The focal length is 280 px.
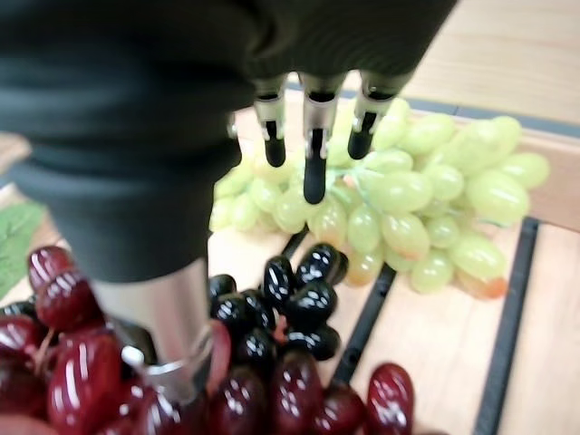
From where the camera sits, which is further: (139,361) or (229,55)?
(139,361)

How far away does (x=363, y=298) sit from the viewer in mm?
185

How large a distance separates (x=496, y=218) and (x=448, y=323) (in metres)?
0.066

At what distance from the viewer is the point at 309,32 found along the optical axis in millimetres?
60

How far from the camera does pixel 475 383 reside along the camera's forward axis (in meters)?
0.153

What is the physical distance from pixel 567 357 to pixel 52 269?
269mm

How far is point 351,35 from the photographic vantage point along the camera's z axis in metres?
0.063

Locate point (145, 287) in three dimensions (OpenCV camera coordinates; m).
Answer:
(-0.028, 0.012, 0.061)

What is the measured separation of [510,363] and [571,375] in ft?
0.093

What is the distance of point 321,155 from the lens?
14.6 centimetres

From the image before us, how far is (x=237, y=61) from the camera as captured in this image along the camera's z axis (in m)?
0.052

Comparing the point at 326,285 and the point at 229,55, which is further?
the point at 326,285

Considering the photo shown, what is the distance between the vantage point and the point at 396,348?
0.167 m

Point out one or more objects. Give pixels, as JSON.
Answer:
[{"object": "green grapes", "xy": [411, 190]}, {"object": "red grapes", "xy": [55, 353]}]

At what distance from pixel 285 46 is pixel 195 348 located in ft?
0.256

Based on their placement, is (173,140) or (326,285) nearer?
(173,140)

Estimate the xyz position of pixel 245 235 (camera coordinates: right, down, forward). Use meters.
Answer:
(-0.026, 0.004, 0.233)

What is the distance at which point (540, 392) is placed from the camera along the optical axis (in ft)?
0.476
